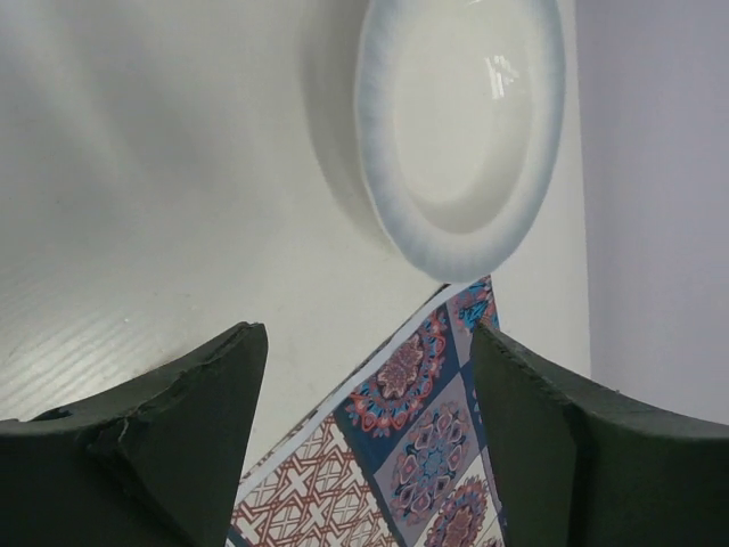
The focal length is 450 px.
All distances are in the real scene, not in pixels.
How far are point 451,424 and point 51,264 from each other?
328mm

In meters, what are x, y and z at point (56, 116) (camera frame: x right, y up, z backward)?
(-0.113, 0.059, -0.161)

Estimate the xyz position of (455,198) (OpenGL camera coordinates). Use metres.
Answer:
(0.064, 0.056, -0.316)

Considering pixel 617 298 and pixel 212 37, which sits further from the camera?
pixel 617 298

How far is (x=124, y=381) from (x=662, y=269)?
0.548 metres

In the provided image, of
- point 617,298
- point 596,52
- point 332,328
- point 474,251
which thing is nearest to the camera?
point 332,328

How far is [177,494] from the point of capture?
8.5 cm

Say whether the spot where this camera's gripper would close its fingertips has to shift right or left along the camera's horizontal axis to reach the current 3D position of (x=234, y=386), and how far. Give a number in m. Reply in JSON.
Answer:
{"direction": "left", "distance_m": 0.035}

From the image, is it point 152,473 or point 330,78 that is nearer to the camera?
point 152,473

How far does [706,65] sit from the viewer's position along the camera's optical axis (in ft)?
1.252

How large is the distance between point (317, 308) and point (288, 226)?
5.3 centimetres

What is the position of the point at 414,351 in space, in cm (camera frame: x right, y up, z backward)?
(3.7, -5.5, -33.4)

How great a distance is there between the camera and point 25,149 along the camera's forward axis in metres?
0.157

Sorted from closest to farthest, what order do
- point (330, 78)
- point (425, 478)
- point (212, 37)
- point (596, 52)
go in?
1. point (212, 37)
2. point (330, 78)
3. point (425, 478)
4. point (596, 52)

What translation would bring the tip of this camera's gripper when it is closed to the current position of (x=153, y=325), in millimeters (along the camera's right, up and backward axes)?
(-95, -3, -50)

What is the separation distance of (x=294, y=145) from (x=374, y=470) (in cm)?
23.6

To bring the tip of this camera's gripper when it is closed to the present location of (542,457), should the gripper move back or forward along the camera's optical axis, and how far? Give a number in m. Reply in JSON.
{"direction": "back", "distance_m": 0.062}

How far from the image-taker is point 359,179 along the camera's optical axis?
0.870ft

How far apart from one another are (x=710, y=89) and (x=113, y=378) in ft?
1.653

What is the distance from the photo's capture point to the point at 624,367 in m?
0.623

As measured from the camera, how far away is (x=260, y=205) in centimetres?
22.4

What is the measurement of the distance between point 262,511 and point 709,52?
19.57 inches

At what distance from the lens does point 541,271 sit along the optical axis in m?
0.457

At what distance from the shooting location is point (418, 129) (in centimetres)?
28.1

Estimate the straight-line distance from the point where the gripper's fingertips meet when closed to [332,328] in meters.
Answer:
0.127

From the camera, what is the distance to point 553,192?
44.0cm

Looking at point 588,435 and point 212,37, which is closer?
point 588,435
